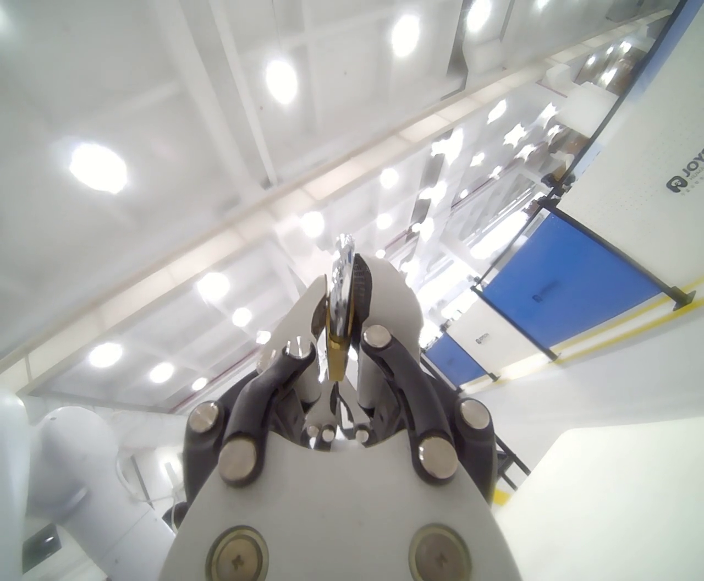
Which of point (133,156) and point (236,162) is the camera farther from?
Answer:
point (236,162)
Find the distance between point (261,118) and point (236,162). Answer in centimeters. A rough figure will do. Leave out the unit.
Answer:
52
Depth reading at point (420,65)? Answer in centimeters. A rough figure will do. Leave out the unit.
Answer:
335
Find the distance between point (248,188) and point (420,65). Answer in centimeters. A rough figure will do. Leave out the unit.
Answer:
279
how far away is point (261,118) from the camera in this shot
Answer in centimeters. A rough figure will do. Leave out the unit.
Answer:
272
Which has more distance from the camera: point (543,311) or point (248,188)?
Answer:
point (248,188)
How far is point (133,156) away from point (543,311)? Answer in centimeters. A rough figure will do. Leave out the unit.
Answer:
421
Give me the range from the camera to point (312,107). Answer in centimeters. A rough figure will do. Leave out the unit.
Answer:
295
